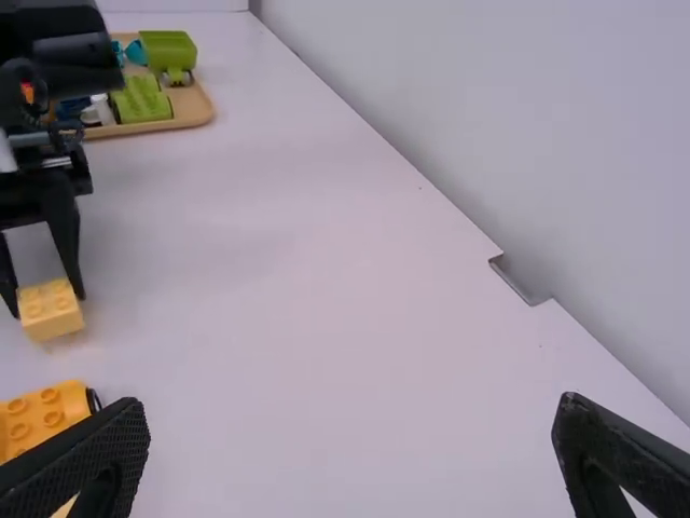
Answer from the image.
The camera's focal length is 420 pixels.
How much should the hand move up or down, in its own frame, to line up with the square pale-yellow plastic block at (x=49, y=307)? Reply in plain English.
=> Go 0.072 m down.
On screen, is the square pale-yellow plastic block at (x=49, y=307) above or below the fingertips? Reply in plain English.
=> The square pale-yellow plastic block at (x=49, y=307) appears above the fingertips in the picture.
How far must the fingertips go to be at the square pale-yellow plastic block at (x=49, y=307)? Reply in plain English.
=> About 0.265 m straight-line.
